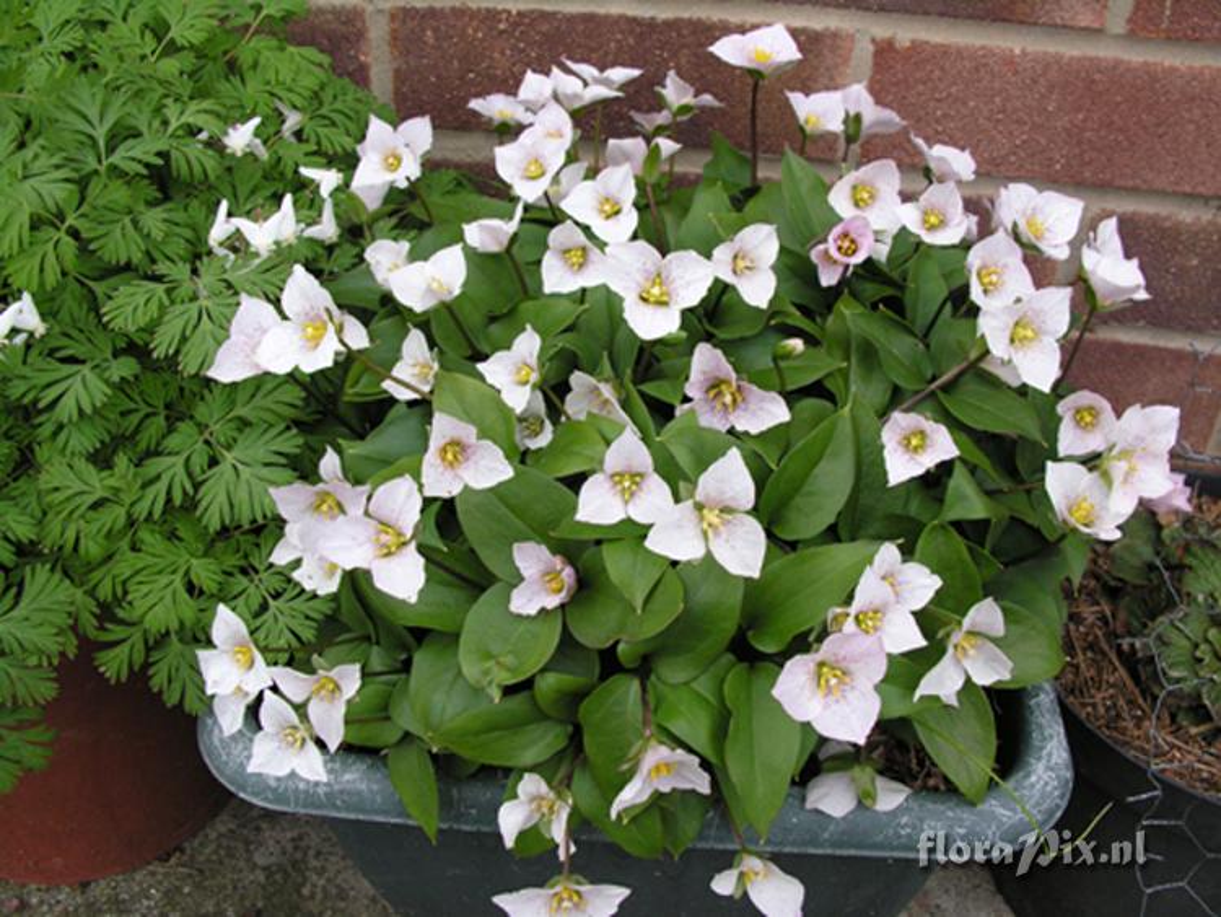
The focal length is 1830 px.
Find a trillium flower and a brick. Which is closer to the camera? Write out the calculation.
Trillium flower: pixel (715, 522), depth ≈ 68.1 cm
Brick: pixel (596, 39), depth ≈ 89.3 cm
Depths: 68.1 < 89.3
Answer: trillium flower
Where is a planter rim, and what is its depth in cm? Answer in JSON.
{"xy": [792, 820], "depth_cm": 71.8}
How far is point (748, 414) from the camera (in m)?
0.732
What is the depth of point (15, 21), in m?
0.772
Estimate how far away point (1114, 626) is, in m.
0.876
